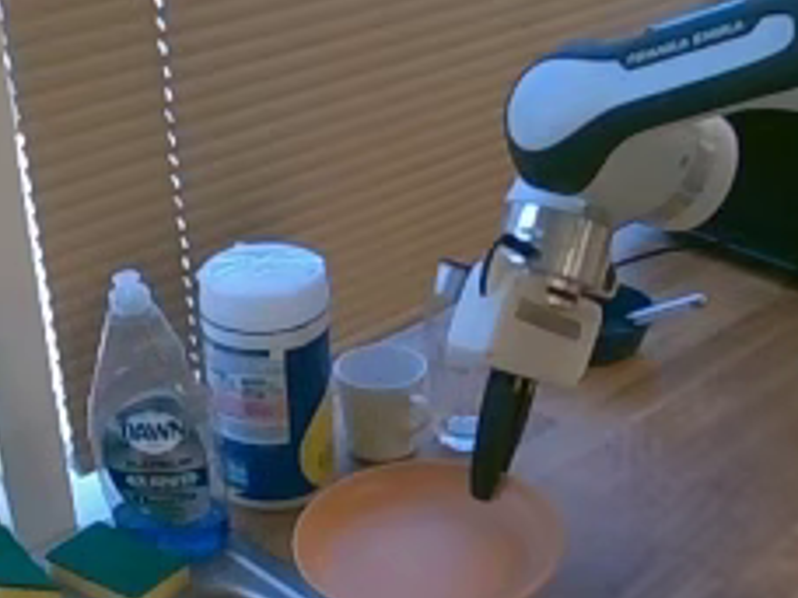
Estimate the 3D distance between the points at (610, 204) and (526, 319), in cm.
11.5
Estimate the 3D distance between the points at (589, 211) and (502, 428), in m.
0.177
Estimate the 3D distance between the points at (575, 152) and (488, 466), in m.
0.276
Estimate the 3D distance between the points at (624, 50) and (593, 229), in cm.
17.8
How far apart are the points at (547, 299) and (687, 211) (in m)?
0.129
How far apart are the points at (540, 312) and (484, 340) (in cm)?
8.8
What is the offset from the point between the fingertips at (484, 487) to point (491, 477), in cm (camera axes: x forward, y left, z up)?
-1.2, -0.5, 0.9
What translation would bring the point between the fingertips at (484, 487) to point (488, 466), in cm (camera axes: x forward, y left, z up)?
-1.2, -0.2, 1.7
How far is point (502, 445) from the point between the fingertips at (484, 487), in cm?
4.0
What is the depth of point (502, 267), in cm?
101.3
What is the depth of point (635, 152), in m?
0.939
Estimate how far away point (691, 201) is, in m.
0.991
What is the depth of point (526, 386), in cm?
109.8
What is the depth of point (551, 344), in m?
1.099
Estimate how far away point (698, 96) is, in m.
0.864
